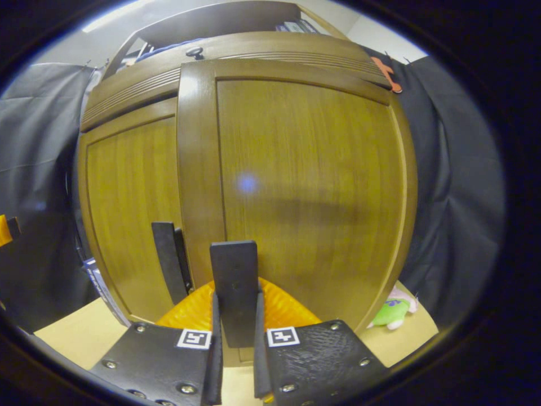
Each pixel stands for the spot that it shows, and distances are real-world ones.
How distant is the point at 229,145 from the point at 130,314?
48.2cm

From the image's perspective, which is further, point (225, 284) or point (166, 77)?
point (166, 77)

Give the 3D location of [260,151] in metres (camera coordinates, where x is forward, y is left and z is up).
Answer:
(0.162, 0.008, 0.054)

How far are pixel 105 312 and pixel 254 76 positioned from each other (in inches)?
31.30

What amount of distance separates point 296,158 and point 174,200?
0.511 feet

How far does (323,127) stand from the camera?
0.167 metres

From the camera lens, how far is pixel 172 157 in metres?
0.196

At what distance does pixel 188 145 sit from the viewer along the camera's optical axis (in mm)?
141

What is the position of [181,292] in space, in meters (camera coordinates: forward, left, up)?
(0.196, 0.115, -0.140)

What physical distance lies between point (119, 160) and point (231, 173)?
0.640 feet

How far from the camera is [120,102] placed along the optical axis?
171mm

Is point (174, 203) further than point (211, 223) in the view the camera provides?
Yes

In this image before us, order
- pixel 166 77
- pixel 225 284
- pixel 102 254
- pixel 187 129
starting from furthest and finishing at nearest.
pixel 102 254 → pixel 166 77 → pixel 187 129 → pixel 225 284

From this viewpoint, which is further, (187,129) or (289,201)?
(289,201)

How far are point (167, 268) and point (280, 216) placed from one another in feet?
0.527

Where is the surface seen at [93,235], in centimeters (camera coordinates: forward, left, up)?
(20.4, 31.5, -6.8)

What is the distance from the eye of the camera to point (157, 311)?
0.240m

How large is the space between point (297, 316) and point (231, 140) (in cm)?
16.4

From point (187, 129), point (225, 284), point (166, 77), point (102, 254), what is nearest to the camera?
point (225, 284)

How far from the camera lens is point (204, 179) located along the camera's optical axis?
0.149m

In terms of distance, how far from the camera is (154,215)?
0.207 m

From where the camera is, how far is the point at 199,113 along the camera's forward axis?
0.139 m

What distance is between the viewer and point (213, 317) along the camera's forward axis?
79 mm
